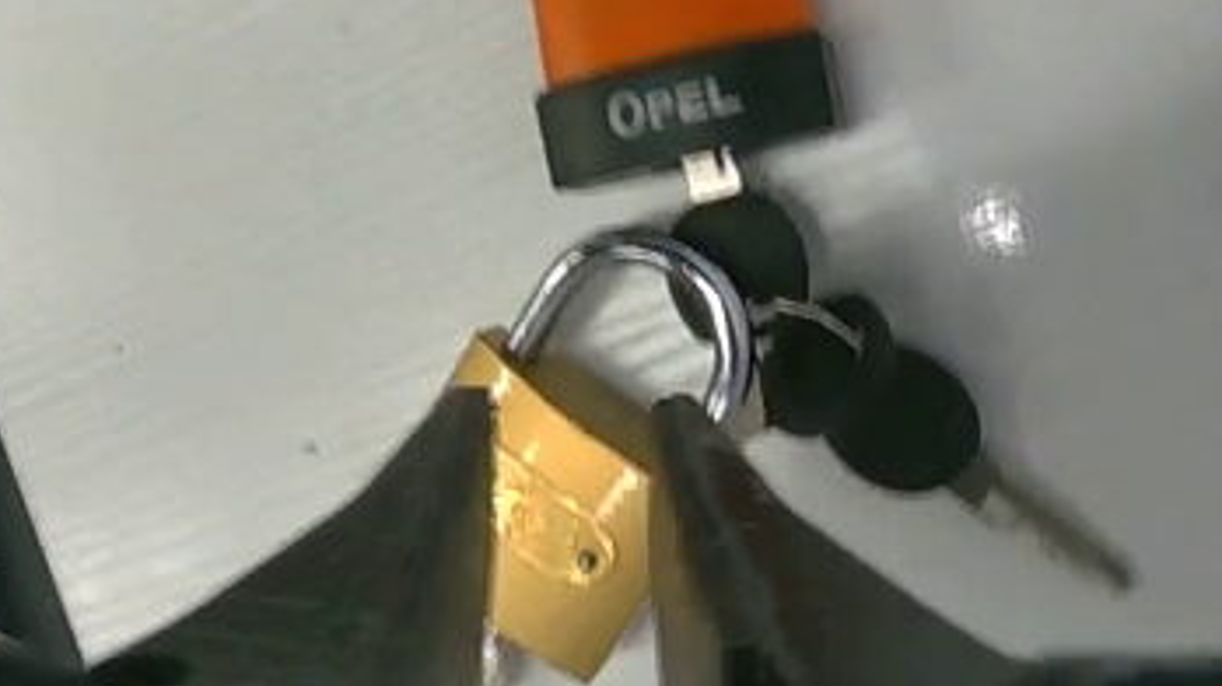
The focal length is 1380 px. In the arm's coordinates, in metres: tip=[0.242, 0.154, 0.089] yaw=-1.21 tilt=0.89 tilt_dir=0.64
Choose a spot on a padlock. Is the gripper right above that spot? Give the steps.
Padlock: at (572, 498)
Going straight down, the gripper lands at: (718, 361)
Gap right in the image ≈ -0.022 m
Gap up in the image ≈ -0.023 m
Image right, in the arm's axes = (cos(yaw), sin(yaw)) = (cos(-1.21), sin(-1.21)) = (0.353, -0.936)
Image up, in the arm's axes = (-sin(yaw), cos(yaw)) = (0.936, 0.353)
Move = gap right * image right + gap up * image up = -0.022 * (0.353, -0.936) + (-0.023) * (0.936, 0.353) = (-0.029, 0.012) m
Target = tip + move = (0.242, 0.154) + (-0.029, 0.012) = (0.213, 0.166) m
Distance to move = sqrt((-0.029)^2 + 0.012^2) = 0.031 m
Lined up (within 0.02 m)? 0.031 >= 0.02, so no
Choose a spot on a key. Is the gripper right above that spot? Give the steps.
Key: at (912, 439)
Going straight down, the gripper lands at: (718, 361)
Gap right in the image ≈ 0.029 m
Gap up in the image ≈ -0.012 m
Image right, in the arm's axes = (cos(yaw), sin(yaw)) = (cos(-1.21), sin(-1.21)) = (0.353, -0.936)
Image up, in the arm's axes = (-sin(yaw), cos(yaw)) = (0.936, 0.353)
Move = gap right * image right + gap up * image up = 0.029 * (0.353, -0.936) + (-0.012) * (0.936, 0.353) = (-0.001, -0.031) m
Target = tip + move = (0.242, 0.154) + (-0.001, -0.031) = (0.241, 0.123) m
Distance to move = sqrt((-0.001)^2 + (-0.031)^2) = 0.031 m
Lined up (within 0.02 m)? 0.031 >= 0.02, so no
